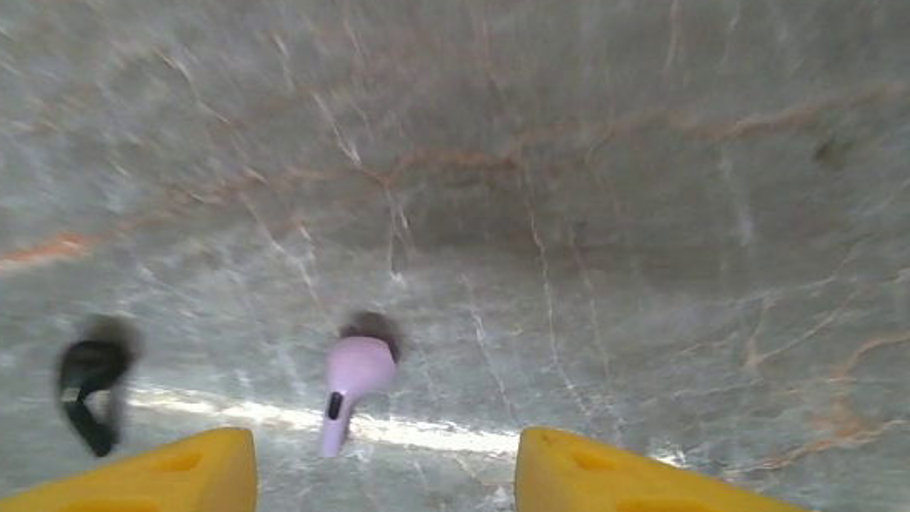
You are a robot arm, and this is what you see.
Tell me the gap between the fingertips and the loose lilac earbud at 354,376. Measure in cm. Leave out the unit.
5.7
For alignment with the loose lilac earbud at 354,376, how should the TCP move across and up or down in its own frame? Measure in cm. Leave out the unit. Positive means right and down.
[-0.7, 2.7]
